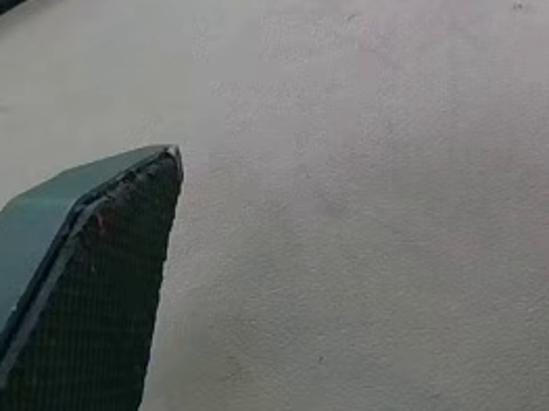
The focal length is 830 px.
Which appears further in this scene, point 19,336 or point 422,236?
point 422,236

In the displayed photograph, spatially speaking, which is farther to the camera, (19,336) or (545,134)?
(545,134)

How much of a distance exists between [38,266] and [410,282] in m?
0.051

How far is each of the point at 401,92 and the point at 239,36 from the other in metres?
0.031

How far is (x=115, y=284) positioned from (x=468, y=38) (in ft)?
0.247

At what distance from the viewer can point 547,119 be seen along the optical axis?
0.119m

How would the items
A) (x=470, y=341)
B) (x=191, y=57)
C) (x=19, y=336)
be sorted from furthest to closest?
(x=191, y=57) → (x=470, y=341) → (x=19, y=336)

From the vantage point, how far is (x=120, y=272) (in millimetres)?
87

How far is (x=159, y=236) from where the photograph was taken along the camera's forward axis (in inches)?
4.03

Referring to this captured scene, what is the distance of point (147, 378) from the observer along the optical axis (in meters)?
0.103

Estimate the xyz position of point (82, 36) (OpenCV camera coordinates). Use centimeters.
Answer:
(-3.3, -2.9, 14.5)

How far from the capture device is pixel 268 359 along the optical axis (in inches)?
4.08

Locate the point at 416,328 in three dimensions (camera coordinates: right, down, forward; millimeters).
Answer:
(18, 15, 103)

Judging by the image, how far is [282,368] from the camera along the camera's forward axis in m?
0.103

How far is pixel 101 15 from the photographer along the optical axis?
148mm

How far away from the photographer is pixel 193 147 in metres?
0.126

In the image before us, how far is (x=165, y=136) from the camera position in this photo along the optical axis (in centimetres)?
12.8

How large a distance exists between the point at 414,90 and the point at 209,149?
33 mm

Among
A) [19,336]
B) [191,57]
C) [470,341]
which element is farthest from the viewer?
[191,57]

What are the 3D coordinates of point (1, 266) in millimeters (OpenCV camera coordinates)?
(-22, 5, 73)

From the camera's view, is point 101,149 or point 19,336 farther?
point 101,149

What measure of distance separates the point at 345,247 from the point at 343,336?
0.013 metres

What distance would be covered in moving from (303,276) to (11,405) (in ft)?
0.165
